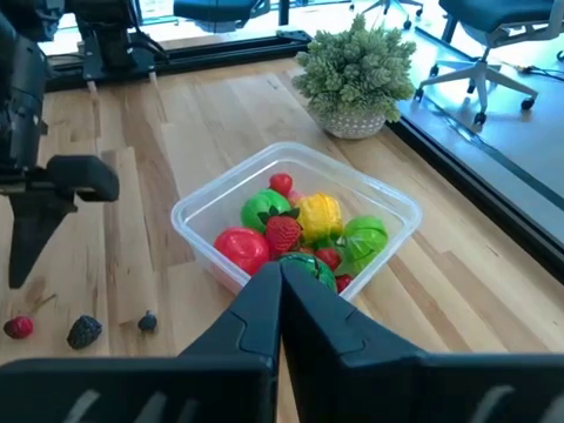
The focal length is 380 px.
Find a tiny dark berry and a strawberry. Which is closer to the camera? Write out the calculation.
Tiny dark berry: at (84, 334), depth ≈ 31.4 cm
Strawberry: at (282, 227), depth ≈ 35.0 cm
Depths: 31.4 < 35.0
Answer: tiny dark berry
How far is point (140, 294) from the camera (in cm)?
35.5
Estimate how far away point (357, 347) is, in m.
0.061
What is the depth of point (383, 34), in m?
0.461
